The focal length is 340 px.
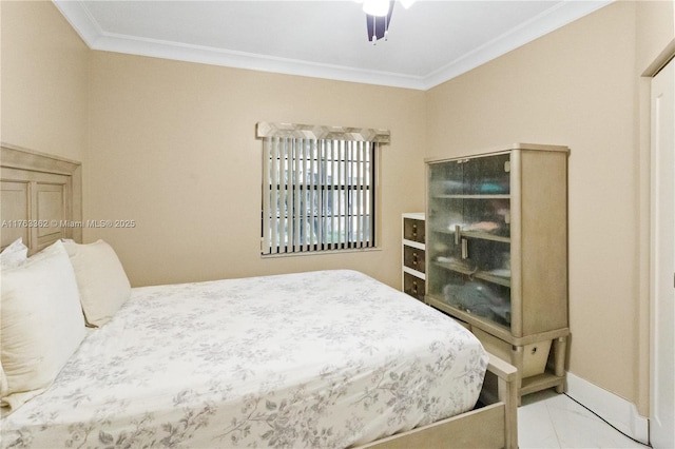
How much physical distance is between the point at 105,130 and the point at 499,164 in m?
3.04

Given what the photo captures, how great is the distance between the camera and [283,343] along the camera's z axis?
60.4 inches

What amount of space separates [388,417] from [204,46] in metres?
3.06

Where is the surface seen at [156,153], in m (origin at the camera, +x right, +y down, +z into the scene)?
(-1.53, -0.60, 2.90)

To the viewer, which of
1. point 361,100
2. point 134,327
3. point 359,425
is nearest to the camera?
point 359,425

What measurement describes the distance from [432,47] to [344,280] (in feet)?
6.96

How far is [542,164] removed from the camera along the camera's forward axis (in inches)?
88.3

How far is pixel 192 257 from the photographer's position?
3.02 meters

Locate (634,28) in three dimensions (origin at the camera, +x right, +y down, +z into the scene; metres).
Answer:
(1.68, -1.11, 1.94)

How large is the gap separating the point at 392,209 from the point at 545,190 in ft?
5.32

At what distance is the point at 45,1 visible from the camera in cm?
201

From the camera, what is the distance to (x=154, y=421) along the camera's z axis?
1.12 m

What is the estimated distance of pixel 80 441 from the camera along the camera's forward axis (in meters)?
1.04

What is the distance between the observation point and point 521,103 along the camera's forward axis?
264cm

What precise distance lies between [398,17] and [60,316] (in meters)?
2.63

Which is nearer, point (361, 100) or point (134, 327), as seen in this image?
point (134, 327)

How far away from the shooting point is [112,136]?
2.79 metres

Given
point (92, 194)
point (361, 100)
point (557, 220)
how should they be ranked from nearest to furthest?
1. point (557, 220)
2. point (92, 194)
3. point (361, 100)

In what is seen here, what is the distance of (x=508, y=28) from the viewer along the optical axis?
260 cm

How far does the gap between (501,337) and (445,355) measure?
101cm

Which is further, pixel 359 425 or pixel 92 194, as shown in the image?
pixel 92 194

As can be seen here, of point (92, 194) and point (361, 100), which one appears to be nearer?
point (92, 194)

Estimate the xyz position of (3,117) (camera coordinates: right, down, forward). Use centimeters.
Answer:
(-159, -51, 163)
